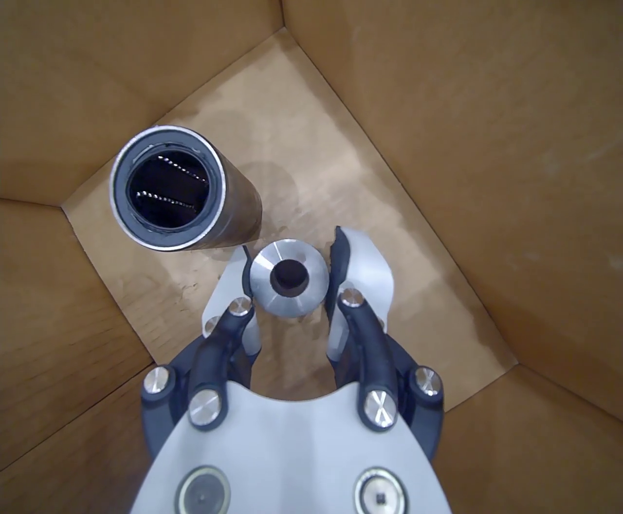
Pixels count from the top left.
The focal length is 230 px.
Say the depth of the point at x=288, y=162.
15.8 cm
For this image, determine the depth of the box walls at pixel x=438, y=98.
8.4 cm
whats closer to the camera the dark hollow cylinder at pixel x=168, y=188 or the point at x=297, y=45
the dark hollow cylinder at pixel x=168, y=188
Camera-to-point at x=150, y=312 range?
16.7 cm
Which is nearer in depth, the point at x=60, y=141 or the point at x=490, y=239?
the point at x=490, y=239
